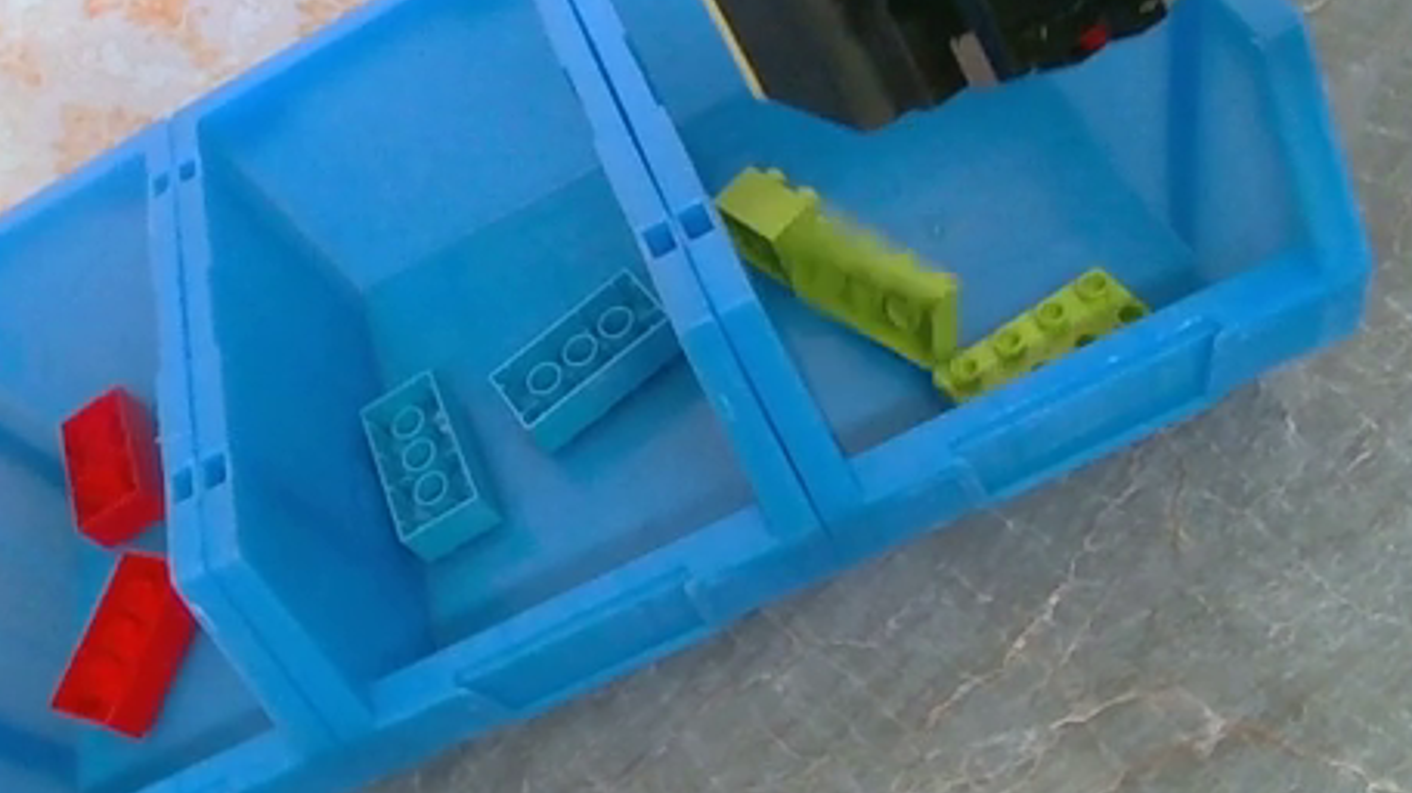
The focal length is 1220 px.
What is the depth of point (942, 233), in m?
0.422
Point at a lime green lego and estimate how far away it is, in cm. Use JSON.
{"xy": [1094, 305], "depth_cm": 37.0}
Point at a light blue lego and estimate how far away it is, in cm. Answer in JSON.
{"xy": [605, 345], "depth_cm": 43.8}
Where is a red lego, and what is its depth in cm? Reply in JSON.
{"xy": [137, 636], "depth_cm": 44.9}
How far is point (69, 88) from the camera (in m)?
0.579
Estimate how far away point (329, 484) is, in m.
0.401
